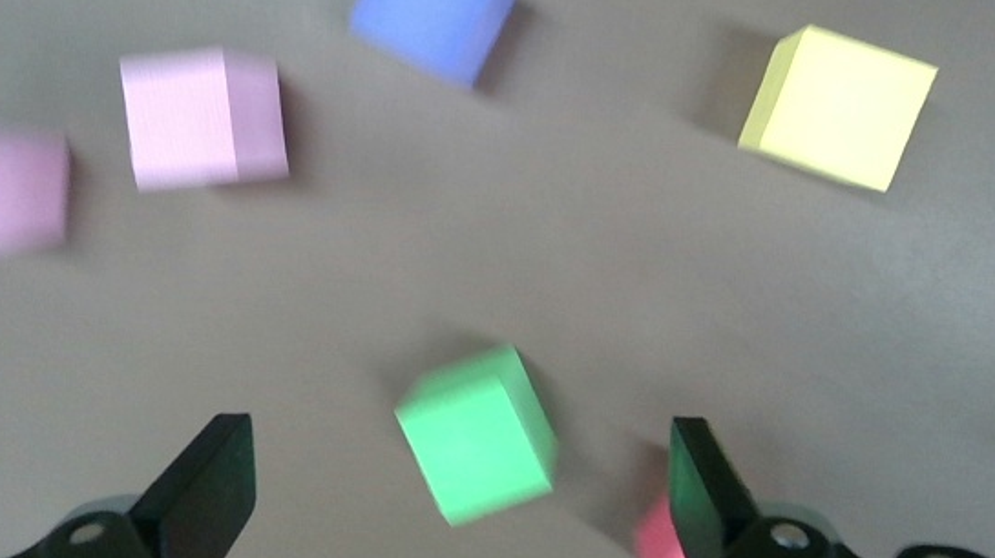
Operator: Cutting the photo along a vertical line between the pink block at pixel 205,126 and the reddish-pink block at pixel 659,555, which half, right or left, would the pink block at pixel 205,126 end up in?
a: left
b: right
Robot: a
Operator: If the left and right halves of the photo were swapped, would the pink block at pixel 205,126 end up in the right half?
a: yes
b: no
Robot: a
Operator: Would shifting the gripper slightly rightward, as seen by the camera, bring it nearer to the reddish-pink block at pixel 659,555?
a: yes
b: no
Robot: a
